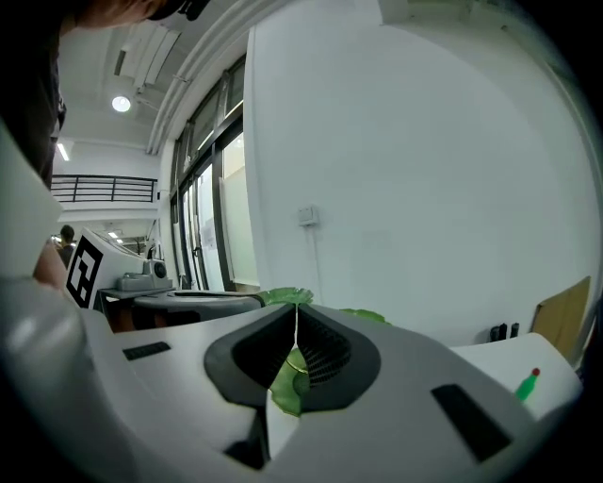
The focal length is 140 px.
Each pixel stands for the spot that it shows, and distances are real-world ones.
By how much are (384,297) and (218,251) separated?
5.489ft

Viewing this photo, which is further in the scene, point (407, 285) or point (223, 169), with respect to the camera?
point (223, 169)

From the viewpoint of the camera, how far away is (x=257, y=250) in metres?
0.801

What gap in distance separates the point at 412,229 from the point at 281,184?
0.621 meters

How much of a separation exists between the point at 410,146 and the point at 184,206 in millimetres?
3437

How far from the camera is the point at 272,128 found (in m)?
0.716

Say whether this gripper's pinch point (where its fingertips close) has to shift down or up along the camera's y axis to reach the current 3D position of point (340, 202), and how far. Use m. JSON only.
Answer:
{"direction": "up", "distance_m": 0.197}

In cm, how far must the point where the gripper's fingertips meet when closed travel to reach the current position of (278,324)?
2.6

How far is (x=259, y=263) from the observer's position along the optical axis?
2.626 ft

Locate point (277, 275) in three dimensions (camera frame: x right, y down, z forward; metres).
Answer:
(-0.120, 0.212, 0.760)

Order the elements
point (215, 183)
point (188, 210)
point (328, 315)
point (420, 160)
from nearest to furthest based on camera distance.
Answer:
point (328, 315)
point (420, 160)
point (215, 183)
point (188, 210)

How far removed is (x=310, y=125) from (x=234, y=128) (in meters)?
1.375

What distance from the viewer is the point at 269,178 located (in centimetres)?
74.6

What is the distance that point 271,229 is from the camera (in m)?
0.758

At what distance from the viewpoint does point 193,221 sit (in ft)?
6.581

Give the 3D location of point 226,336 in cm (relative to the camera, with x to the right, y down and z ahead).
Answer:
(-3.5, 4.8, 5.6)

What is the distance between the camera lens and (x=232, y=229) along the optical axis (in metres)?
1.531

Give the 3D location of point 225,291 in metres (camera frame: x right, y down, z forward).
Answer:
(-0.889, 0.649, 1.547)

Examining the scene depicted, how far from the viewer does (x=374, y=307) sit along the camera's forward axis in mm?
506

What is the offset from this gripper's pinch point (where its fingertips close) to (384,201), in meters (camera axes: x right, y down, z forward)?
(0.323, -0.186, 0.365)

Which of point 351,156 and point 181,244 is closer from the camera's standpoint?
point 351,156

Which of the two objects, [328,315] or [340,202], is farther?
[340,202]

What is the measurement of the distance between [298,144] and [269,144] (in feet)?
0.660

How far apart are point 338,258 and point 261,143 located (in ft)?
2.610

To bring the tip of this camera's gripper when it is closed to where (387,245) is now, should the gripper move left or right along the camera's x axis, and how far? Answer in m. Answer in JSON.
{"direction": "right", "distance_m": 0.334}

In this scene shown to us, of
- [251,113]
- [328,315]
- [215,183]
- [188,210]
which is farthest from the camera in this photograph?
[188,210]

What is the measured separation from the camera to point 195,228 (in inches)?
78.09
